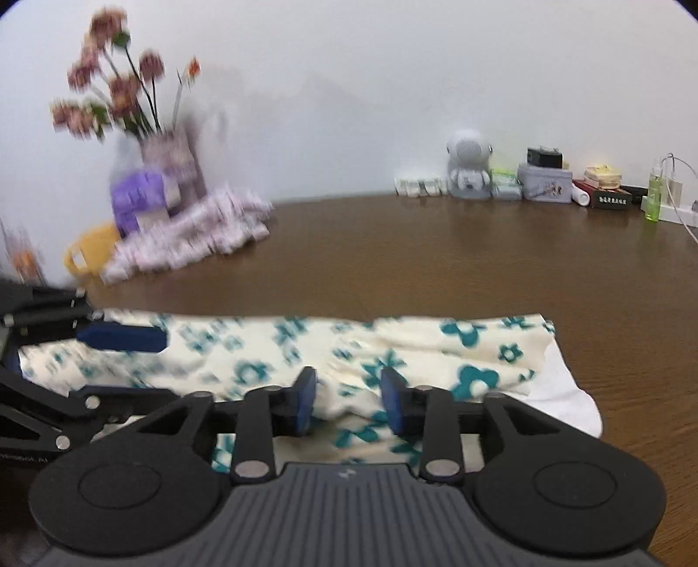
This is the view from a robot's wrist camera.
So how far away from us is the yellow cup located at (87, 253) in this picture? roughly 49.7 cm
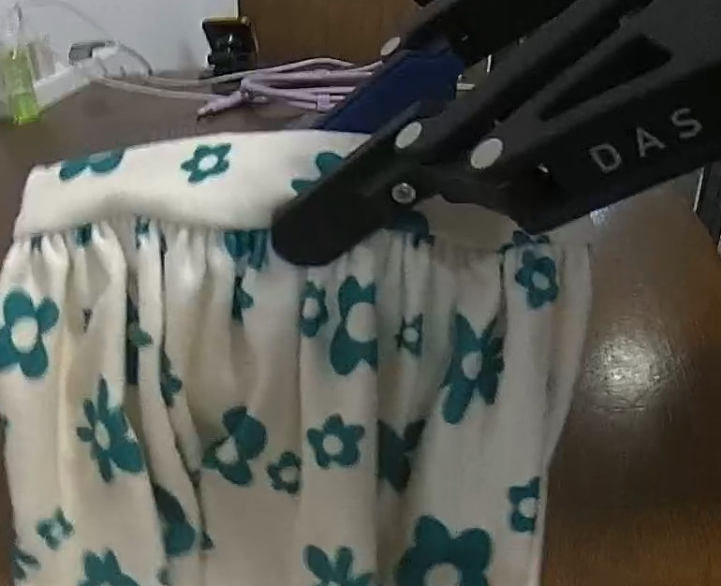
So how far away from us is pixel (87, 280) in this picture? roughly 18.5 cm
